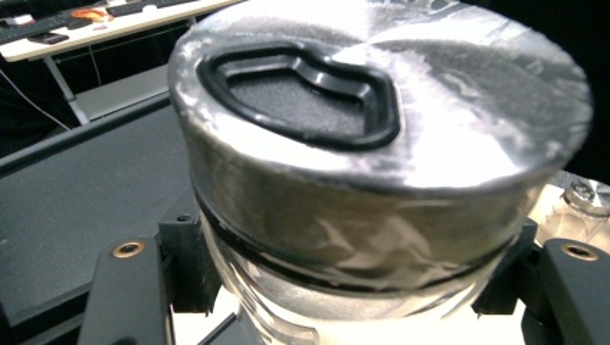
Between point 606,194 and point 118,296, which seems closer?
point 118,296

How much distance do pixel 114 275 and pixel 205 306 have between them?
2.5 centimetres

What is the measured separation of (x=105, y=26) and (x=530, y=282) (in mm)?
1587

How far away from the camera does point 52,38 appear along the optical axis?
1.216 m

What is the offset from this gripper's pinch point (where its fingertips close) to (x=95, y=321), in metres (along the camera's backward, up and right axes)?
(0.060, -0.019, -0.046)

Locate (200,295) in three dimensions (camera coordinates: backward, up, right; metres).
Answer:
(-0.078, -0.031, -0.026)

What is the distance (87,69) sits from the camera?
1.591m

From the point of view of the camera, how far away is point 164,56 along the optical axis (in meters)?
1.850

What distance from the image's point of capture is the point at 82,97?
1.605m

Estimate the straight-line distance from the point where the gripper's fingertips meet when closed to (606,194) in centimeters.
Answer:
43.6

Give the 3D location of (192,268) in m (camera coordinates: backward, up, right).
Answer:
(-0.076, -0.023, -0.027)

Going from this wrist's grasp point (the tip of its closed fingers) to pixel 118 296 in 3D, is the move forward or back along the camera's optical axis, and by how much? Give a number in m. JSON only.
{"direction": "back", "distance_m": 0.056}

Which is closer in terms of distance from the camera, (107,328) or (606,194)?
(107,328)

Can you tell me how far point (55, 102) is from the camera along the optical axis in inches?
66.47

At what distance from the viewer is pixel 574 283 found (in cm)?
5.8

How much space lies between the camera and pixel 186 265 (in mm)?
76

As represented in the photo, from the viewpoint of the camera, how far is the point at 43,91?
162.5 cm

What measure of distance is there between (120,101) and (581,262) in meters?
2.041

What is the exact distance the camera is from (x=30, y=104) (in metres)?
1.619

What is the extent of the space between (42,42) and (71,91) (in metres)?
0.381

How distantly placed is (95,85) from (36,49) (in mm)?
528

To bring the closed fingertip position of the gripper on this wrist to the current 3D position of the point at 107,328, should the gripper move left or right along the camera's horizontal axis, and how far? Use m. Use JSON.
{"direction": "left", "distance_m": 0.043}

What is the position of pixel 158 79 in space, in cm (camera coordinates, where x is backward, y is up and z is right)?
(-182.8, 54.5, -85.3)

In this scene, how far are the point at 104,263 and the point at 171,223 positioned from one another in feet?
0.050
